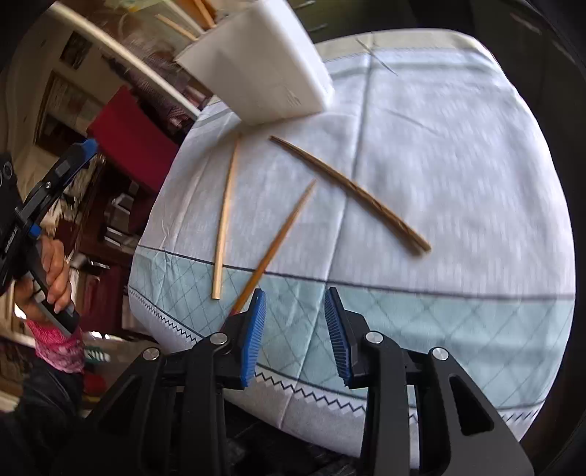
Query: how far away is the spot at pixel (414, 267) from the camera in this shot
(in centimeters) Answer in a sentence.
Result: From where the picture was taken, the spot at pixel (414, 267) is about 14.5 centimeters away.
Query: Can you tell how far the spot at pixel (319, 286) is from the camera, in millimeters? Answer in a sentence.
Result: The spot at pixel (319, 286) sits 177 millimeters from the camera.
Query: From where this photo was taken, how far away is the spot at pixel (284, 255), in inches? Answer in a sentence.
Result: The spot at pixel (284, 255) lies at roughly 8.0 inches from the camera.
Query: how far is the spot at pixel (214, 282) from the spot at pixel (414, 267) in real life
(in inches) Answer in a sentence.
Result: The straight-line distance between the spot at pixel (414, 267) and the spot at pixel (214, 282) is 7.5 inches.
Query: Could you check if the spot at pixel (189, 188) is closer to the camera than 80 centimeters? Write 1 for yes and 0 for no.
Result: 1
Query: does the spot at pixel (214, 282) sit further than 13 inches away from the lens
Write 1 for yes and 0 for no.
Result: 0
